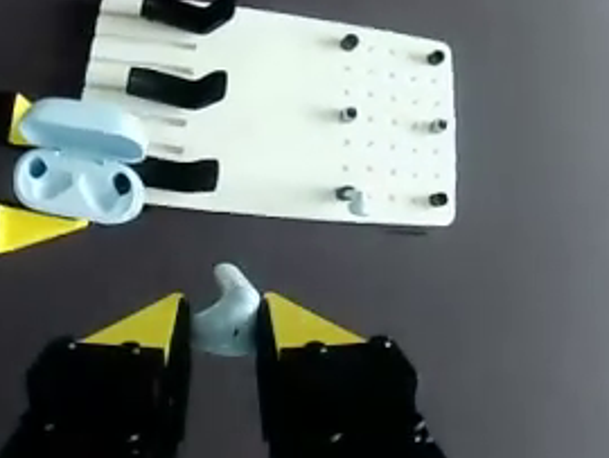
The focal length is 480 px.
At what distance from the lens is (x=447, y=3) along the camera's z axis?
395 mm

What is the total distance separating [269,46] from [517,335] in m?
0.332

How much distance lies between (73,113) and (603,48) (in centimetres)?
55.7

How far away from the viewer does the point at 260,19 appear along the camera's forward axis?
341mm

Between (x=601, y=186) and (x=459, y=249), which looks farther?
(x=601, y=186)

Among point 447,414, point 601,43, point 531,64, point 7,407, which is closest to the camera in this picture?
point 7,407

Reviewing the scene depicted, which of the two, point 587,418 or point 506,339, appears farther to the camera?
point 587,418

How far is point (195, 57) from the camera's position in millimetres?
327

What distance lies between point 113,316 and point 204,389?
0.273 ft

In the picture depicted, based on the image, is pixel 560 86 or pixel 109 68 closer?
pixel 109 68

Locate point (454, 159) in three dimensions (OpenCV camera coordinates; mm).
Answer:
(125, -54, 381)

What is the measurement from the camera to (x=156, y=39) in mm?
320

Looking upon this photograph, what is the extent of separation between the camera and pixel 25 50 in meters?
0.300

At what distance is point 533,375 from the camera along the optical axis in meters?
0.406

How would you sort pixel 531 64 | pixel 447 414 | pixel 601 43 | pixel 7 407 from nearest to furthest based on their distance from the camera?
pixel 7 407
pixel 447 414
pixel 531 64
pixel 601 43

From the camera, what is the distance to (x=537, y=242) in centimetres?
40.9

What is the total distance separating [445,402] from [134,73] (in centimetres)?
35.9

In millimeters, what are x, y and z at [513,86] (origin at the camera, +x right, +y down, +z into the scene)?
(202, -124, 409)

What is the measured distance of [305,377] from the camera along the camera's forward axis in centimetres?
8.5

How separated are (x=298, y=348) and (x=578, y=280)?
43.4 centimetres

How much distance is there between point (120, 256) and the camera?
31.9cm

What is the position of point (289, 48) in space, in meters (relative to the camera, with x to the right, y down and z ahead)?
(-0.010, -0.137, 0.347)

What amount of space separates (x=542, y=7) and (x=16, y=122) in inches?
19.63
